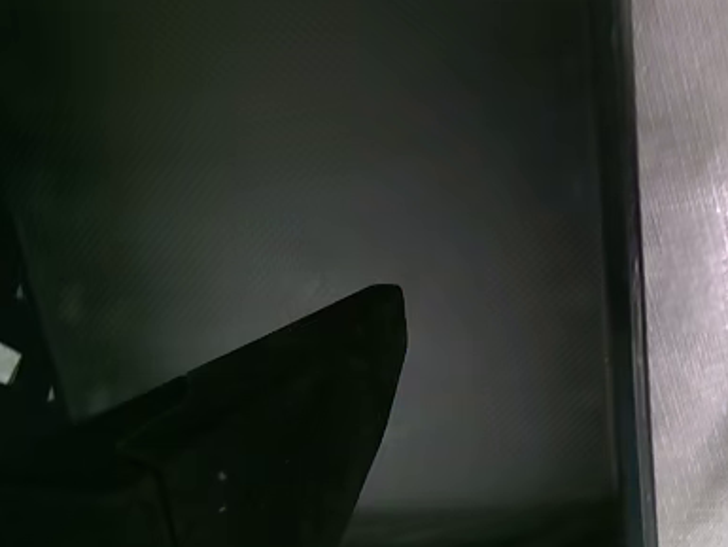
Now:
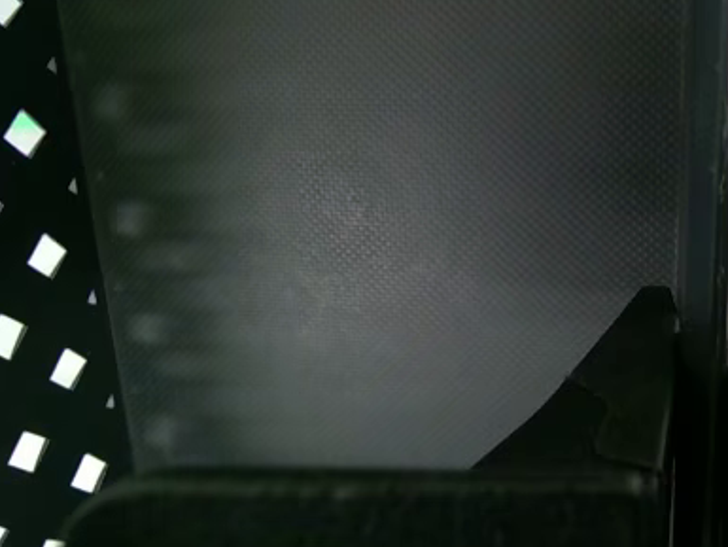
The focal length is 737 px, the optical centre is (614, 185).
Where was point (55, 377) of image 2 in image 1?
out of view
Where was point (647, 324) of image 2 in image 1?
on the gripper
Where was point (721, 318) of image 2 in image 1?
on the gripper
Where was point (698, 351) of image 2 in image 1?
on the gripper
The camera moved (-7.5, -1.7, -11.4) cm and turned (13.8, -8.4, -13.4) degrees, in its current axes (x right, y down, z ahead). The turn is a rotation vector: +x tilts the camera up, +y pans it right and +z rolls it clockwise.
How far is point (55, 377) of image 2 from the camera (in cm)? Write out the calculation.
In image 1: out of view, so can't triangulate
Estimated depth ≈ 16.6 cm
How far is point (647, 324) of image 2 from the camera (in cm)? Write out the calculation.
In image 1: it moves with the camera, so can't triangulate
Estimated depth ≈ 9.0 cm
